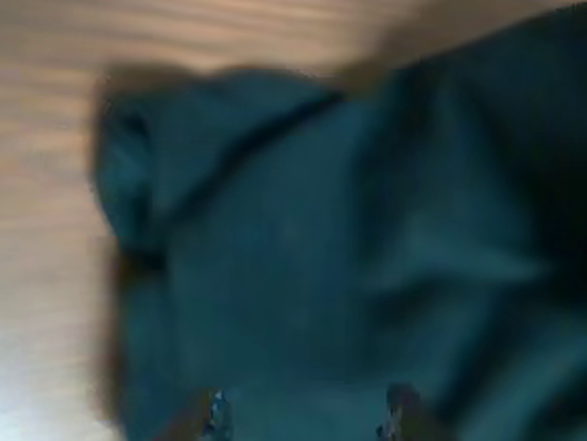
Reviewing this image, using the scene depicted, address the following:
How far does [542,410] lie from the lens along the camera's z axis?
295 millimetres

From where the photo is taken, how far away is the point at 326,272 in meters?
0.304

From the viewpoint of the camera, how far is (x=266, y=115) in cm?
30.4

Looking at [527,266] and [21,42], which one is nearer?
[21,42]

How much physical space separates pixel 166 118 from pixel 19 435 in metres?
0.134

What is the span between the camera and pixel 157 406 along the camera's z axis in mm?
273

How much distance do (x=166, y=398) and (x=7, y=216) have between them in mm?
94

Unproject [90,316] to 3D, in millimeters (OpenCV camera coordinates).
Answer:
(-80, 38, 270)

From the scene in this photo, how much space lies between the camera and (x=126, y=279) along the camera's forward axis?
0.278 m

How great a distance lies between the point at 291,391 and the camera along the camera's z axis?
11.58 inches

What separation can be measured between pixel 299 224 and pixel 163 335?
0.074m

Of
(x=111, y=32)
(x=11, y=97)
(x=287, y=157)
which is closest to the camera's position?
(x=11, y=97)

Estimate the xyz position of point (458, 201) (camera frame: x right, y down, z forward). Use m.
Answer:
(0.075, -0.009, 0.307)

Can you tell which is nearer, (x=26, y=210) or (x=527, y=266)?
(x=26, y=210)

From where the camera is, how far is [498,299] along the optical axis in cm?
30.4

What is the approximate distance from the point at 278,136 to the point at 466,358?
0.129 m

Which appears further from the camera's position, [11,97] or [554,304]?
[554,304]

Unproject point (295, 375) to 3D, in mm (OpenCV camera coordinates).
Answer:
(1, 66, 296)

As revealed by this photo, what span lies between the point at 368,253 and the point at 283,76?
0.092m

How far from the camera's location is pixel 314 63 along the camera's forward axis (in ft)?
1.091

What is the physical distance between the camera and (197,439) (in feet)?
0.249

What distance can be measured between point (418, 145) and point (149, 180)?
0.123 m

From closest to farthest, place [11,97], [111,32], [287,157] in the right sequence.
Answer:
1. [11,97]
2. [111,32]
3. [287,157]
